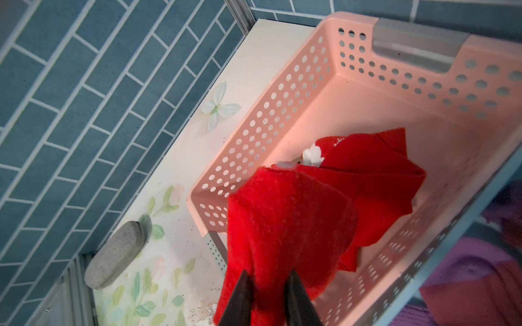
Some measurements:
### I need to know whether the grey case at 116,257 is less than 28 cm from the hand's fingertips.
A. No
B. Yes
A

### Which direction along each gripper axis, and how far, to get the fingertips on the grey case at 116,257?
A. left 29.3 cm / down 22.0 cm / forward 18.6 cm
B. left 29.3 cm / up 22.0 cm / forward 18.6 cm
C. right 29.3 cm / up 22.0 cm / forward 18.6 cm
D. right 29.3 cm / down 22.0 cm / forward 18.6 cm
A

